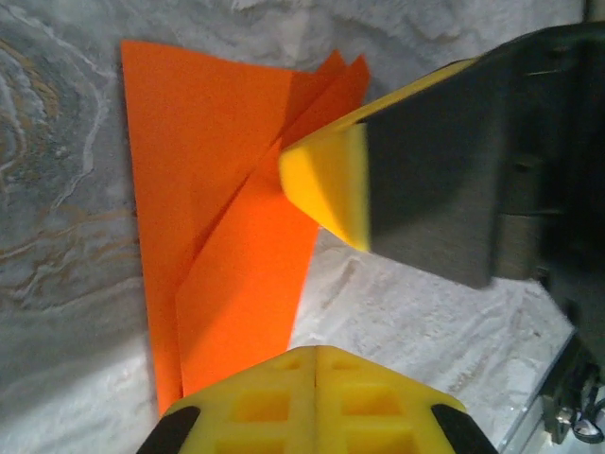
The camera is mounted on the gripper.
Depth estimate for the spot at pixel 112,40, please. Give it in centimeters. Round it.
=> ~9 cm
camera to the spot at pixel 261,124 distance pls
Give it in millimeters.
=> ~119 mm
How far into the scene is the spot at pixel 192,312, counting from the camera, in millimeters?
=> ~113 mm
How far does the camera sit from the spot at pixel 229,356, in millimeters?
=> ~123 mm
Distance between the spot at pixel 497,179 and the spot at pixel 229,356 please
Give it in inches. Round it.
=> ~4 in
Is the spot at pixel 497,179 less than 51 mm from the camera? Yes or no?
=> no
